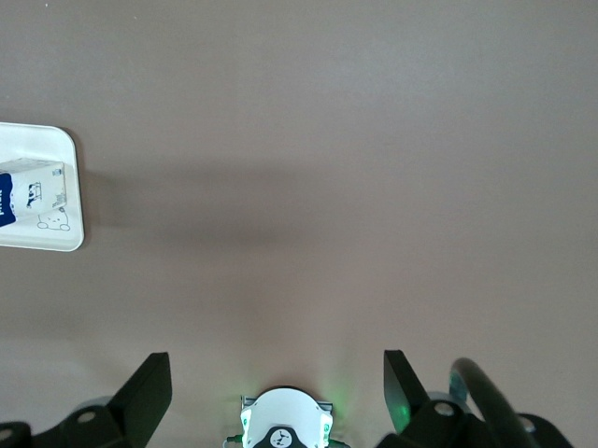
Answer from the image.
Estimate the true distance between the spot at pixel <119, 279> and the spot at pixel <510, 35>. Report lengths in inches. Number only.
29.9
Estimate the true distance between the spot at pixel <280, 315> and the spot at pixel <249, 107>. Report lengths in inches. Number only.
14.6
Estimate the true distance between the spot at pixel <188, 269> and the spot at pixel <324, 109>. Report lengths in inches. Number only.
14.4
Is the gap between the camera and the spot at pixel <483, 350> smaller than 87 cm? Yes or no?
Yes.
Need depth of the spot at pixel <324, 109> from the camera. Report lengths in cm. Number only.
56.3
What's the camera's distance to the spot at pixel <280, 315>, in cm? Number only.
67.4
